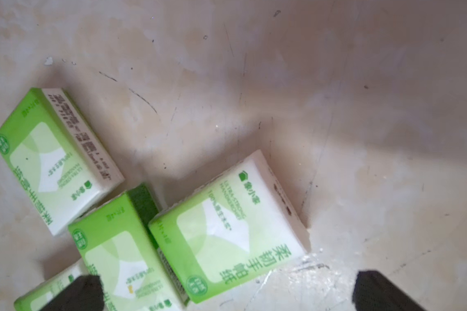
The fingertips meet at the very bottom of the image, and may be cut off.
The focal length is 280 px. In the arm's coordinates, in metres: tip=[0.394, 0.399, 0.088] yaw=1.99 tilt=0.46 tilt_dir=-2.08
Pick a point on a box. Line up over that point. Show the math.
Box: at (229, 233)
Where the gripper would land: (249, 238)
Error right in the picture: about -0.010 m
Error up in the picture: about 0.001 m
Picture right, in the arm's axes = (cos(yaw), sin(yaw)) = (cos(1.99), sin(1.99)) = (-0.407, 0.913)
Picture up, in the arm's axes = (-sin(yaw), cos(yaw)) = (-0.913, -0.407)
Move = error right * picture right + error up * picture up = -0.010 * (-0.407, 0.913) + 0.001 * (-0.913, -0.407) = (0.003, -0.010) m
New position = tip + move = (0.394, 0.399) + (0.003, -0.010) = (0.397, 0.389) m
Length of the move = sqrt(0.003^2 + (-0.010)^2) = 0.010 m
Lined up before the move (within 0.02 m)? 0.010 < 0.02, so yes
